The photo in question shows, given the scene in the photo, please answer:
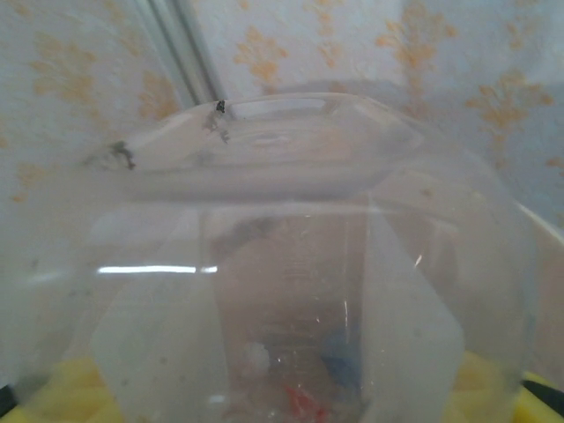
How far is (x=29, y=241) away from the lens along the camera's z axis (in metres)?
0.244

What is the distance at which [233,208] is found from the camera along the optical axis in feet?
0.834

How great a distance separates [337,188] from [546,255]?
0.422 feet

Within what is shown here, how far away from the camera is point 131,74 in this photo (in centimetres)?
31.6

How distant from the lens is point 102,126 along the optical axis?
296 millimetres

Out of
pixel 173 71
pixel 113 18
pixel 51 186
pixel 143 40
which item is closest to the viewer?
pixel 51 186

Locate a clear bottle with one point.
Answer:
[282,229]

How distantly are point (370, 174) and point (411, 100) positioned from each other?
0.110 m

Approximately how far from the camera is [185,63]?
1.141 ft

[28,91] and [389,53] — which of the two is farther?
[389,53]

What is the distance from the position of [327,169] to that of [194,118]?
0.159 m

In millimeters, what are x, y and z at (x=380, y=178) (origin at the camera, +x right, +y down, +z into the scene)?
(75, -25, 252)

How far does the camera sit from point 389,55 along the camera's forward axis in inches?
11.65

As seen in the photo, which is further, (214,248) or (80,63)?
(80,63)

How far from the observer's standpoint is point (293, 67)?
0.337 meters

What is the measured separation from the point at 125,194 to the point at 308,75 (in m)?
0.203

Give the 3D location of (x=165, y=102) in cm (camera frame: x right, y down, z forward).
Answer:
(-11.6, -11.3, 35.5)

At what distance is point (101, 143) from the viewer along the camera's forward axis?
0.972 ft
